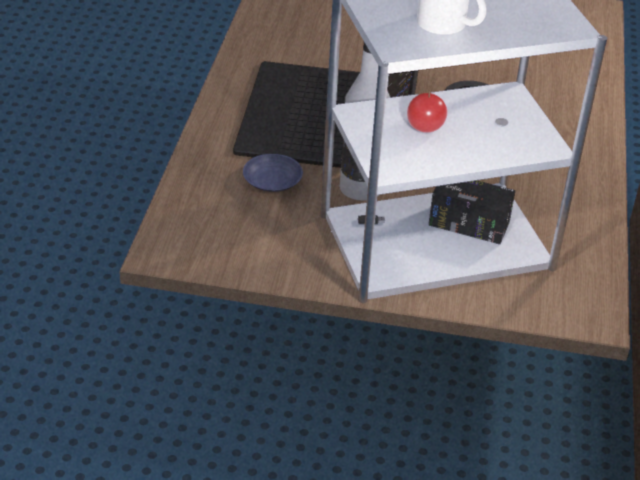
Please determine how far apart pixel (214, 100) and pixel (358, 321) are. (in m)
0.69 meters
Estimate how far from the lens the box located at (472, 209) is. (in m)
2.07 meters
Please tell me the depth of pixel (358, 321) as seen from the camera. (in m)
2.85 meters
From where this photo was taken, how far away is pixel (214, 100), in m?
2.41 meters
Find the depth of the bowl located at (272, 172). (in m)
2.24 meters
